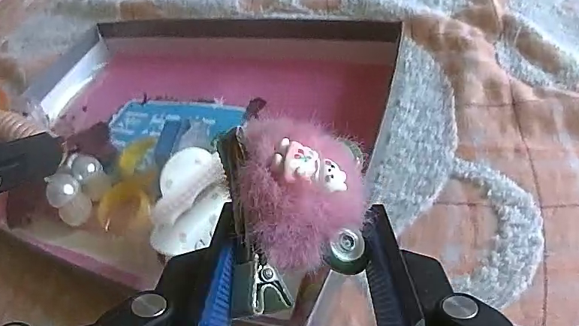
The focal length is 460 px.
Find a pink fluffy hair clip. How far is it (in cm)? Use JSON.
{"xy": [300, 185], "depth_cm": 10.4}
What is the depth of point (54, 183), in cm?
26.3
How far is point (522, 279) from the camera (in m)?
0.195
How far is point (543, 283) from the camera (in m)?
0.191
